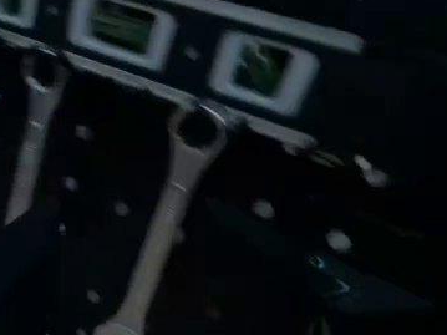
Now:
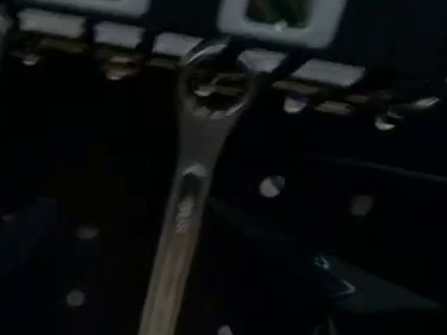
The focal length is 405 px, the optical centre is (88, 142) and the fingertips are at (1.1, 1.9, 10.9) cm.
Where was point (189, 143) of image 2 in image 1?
[178, 166]
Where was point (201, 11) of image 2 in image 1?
[198, 76]
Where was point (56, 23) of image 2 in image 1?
[104, 68]
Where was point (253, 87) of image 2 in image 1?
[224, 137]
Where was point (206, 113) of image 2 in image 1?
[189, 148]
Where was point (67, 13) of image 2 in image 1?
[110, 64]
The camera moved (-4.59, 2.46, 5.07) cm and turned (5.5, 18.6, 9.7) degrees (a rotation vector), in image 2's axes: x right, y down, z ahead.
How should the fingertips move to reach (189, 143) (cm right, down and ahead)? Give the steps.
Match in image 1: (178, 166)
Lens distortion: small
Without the rotation = (178, 166) rotated by (-5.5, -18.6, -9.7) degrees = (52, 200)
Parallax in x = 52 − 189 = -137 px
Pixels from centre = 52 − 88 = -36 px
Depth = (focal length × move right − pixels from centre × move ahead) / parallax = (405 × (-4.59) − (-36) × 5.07) / (-137) = (-1858.95 − (-182.52)) / (-137) = -1676.43 / (-137) = 12.2 cm
Right of the camera = (x − centre x) × depth / focal length = (189 − 88) × 12.2 / 405 = 3.0 cm
Down from the camera = (y − centre y) × depth / focal length = (143 − 142) × 12.2 / 405 = 0.0 cm
From the fingertips = (right, down, depth) − fingertips = (3.0, 0.0, 12.2) − (1.1, 1.9, 10.9) = (1.9, -1.9, 1.3) cm
Between the fingers? no
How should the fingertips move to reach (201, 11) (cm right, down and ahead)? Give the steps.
Match in image 1: (198, 76)
Lens distortion: small
Without the rotation = (198, 76) rotated by (-5.5, -18.6, -9.7) degrees = (55, 111)
Parallax in x = 55 − 201 = -146 px
Pixels from centre = 55 − 88 = -33 px
Depth = (focal length × move right − pixels from centre × move ahead) / parallax = (405 × (-4.59) − (-33) × 5.07) / (-146) = (-1858.95 − (-167.31)) / (-146) = -1691.64 / (-146) = 11.6 cm
Right of the camera = (x − centre x) × depth / focal length = (201 − 88) × 11.6 / 405 = 3.2 cm
Down from the camera = (y − centre y) × depth / focal length = (11 − 142) × 11.6 / 405 = -3.8 cm
From the fingertips = (right, down, depth) − fingertips = (3.2, -3.8, 11.6) − (1.1, 1.9, 10.9) = (2.1, -5.7, 0.7) cm
Between the fingers? no
